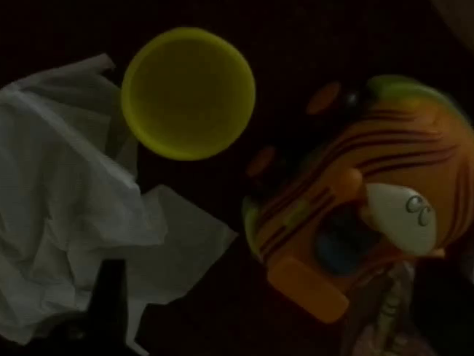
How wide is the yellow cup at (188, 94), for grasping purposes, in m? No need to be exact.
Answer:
0.06m.
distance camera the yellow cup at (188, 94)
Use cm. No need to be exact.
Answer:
26cm.
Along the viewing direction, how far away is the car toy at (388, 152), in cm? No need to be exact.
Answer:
23cm.
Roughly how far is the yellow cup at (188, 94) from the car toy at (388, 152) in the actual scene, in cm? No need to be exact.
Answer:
10cm.
